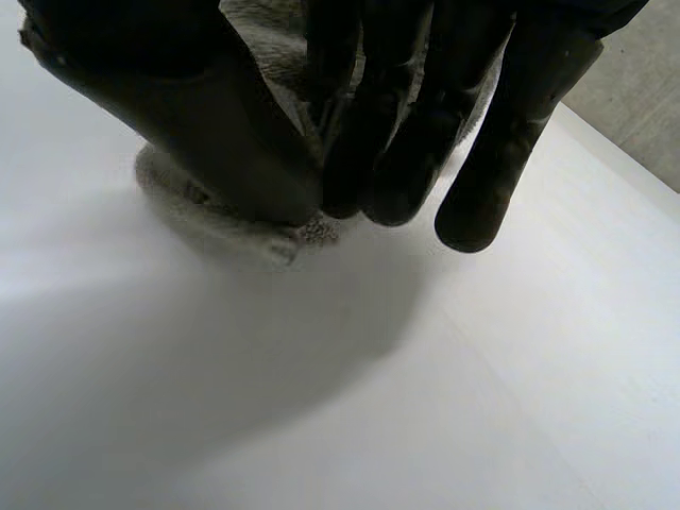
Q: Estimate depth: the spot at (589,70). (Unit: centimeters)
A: 56.2
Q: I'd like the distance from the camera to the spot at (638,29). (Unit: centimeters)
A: 51.8
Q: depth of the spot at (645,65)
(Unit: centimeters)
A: 51.9
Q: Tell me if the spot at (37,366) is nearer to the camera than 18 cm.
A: yes
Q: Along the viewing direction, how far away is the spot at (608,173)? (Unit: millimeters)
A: 408
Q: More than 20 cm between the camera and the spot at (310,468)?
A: no
